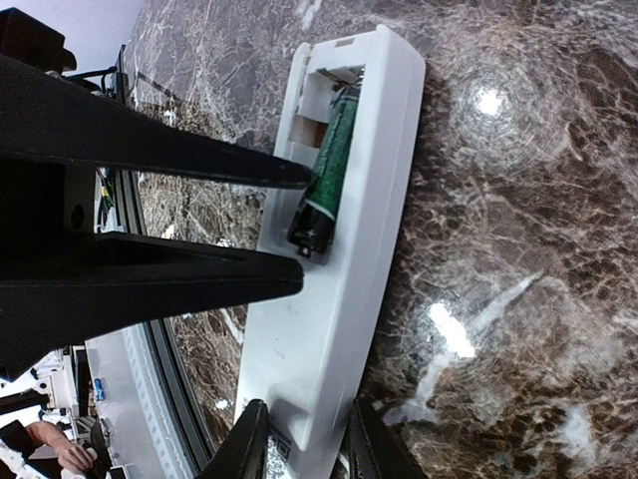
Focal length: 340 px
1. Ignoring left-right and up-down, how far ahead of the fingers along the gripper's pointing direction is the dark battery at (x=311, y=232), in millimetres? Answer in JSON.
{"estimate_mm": 11}
